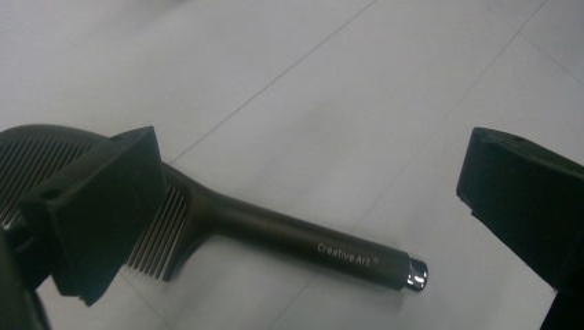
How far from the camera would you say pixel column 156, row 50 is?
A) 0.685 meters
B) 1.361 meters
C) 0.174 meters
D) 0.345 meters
C
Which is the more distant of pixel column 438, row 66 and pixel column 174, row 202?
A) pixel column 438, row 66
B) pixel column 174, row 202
A
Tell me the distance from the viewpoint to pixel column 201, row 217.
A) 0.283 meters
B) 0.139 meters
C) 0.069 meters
B
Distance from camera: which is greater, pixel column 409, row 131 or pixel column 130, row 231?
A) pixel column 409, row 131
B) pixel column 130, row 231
A
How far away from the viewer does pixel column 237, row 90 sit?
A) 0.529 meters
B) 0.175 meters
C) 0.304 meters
B
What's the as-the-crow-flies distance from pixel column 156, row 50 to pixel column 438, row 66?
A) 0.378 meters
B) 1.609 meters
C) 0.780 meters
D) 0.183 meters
D
